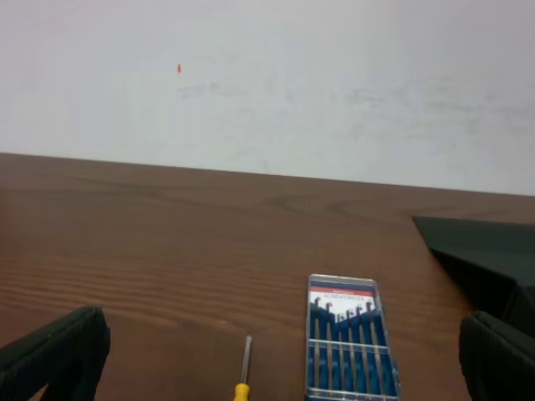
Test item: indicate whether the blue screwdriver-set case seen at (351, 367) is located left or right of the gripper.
For alignment with the blue screwdriver-set case seen at (351, 367), the direction of travel is right.
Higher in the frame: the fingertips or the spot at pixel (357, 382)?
In the frame, the fingertips appear higher than the spot at pixel (357, 382).
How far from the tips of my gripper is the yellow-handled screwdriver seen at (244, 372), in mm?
The gap between the jaw tips and the yellow-handled screwdriver seen at (244, 372) is about 219 millimeters.
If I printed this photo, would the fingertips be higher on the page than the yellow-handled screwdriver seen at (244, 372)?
Yes.
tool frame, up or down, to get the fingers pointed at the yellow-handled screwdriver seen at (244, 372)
In the gripper's own frame, pointing straight at the yellow-handled screwdriver seen at (244, 372) requires the gripper to move down.
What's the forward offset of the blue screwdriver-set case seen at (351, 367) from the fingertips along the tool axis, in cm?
Along where the gripper points, the separation between its tips and the blue screwdriver-set case seen at (351, 367) is 12.5 centimeters.
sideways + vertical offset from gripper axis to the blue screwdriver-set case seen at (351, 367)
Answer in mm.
Aligning the claw with the blue screwdriver-set case seen at (351, 367) in gripper coordinates takes 52 millimeters to the right and 168 millimeters down.
